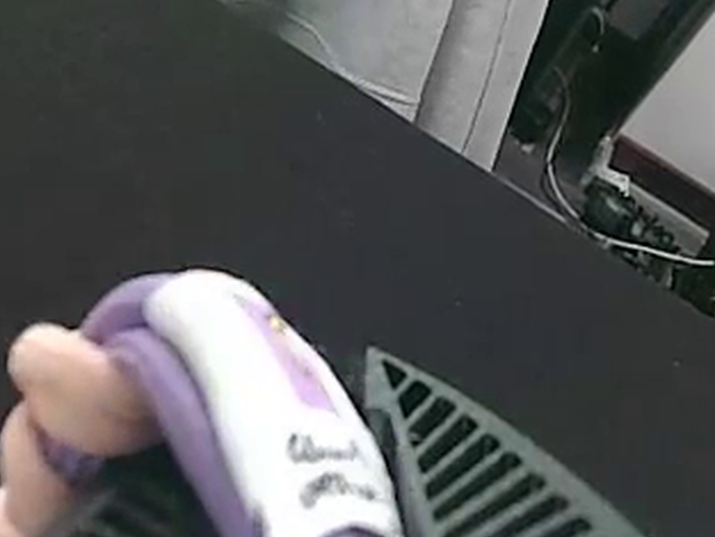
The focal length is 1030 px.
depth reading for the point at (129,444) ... 4.1 in.
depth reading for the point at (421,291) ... 19.9 in.
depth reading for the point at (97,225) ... 18.1 in.
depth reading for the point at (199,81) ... 21.4 in.
